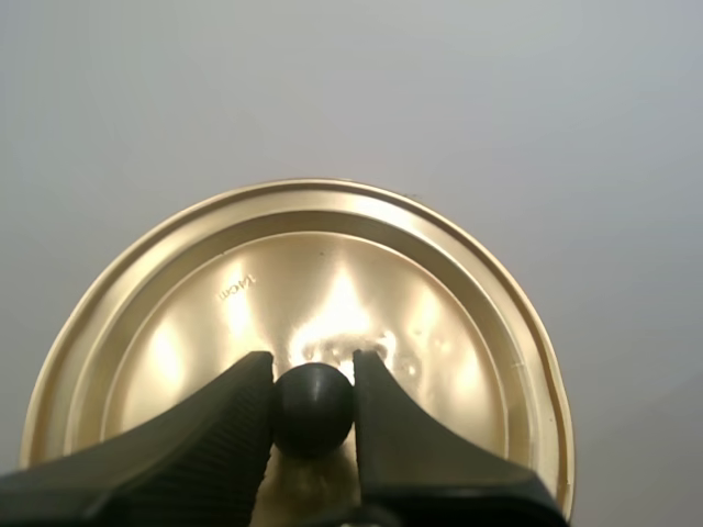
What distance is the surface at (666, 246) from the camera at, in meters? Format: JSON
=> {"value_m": 0.370}
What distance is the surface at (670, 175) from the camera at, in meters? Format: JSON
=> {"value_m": 0.356}
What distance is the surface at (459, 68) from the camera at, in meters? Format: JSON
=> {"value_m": 0.337}
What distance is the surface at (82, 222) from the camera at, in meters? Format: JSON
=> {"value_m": 0.333}
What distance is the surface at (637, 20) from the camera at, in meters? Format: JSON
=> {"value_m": 0.329}
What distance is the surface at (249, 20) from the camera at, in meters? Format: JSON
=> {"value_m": 0.325}
